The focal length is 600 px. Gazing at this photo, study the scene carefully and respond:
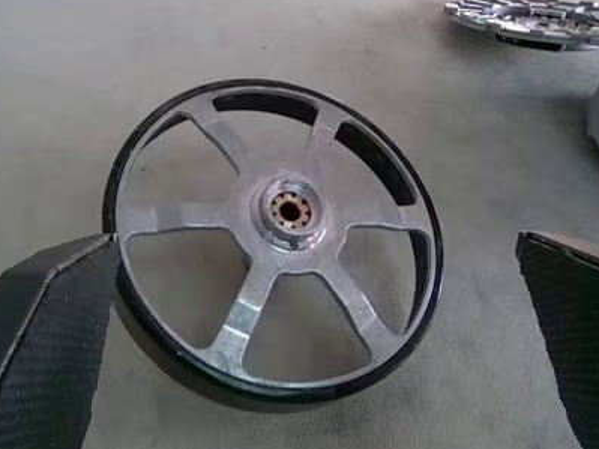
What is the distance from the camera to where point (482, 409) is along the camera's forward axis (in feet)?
0.44

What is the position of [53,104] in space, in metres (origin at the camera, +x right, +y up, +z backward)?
(-0.076, 0.037, -0.175)

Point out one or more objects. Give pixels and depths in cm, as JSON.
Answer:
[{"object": "spoked rotor", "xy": [275, 241], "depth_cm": 12.1}]

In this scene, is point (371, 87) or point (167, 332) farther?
point (371, 87)

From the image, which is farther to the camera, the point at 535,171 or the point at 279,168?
the point at 535,171

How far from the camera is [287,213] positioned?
12.8 centimetres

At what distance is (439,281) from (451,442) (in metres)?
0.03

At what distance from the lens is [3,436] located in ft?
0.19

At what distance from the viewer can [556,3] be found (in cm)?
25.8

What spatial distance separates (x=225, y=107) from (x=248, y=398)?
7.0 centimetres

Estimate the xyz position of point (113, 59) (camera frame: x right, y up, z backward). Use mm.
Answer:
(-64, 57, -197)

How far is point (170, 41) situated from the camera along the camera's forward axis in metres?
0.21

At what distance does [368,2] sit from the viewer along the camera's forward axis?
267mm

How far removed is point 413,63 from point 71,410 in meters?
0.20

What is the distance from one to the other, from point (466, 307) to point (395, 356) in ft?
0.13

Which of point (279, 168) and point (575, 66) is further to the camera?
point (575, 66)

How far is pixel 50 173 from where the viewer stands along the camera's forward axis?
0.15 m

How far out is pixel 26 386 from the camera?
6.4 centimetres
